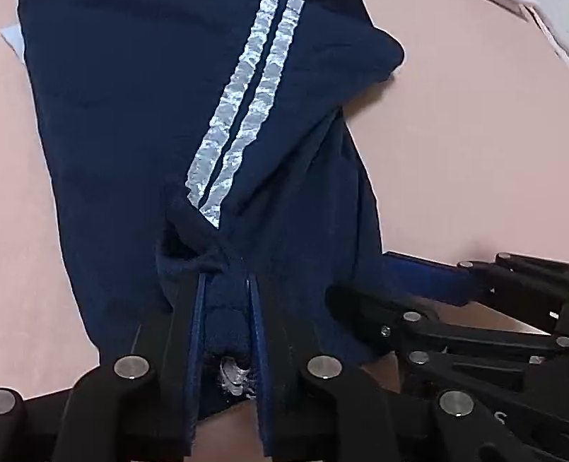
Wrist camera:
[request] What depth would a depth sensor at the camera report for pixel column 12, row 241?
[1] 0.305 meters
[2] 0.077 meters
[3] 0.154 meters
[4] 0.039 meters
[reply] 3
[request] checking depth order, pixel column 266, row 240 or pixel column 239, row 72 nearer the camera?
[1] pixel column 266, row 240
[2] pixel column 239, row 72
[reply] 1
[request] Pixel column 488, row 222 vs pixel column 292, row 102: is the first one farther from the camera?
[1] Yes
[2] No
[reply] 1
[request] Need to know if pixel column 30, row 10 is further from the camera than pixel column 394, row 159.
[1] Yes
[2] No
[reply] 2
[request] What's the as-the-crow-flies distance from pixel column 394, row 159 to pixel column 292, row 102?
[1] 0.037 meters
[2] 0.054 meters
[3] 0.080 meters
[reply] 3
